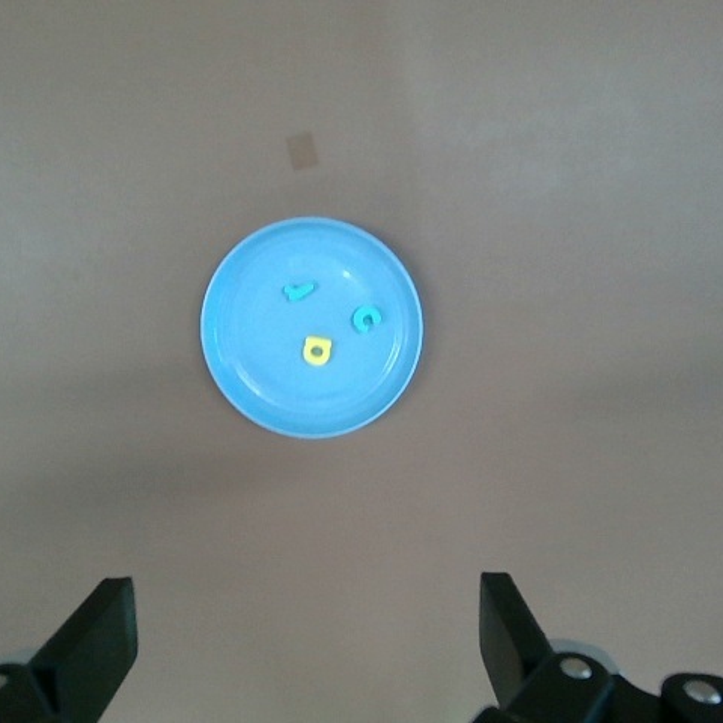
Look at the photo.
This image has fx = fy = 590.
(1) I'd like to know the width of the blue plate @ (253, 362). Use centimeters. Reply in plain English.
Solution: It's about 19.9 centimetres across.
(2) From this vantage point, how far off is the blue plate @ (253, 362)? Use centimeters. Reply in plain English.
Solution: I'd say 54.1 centimetres.
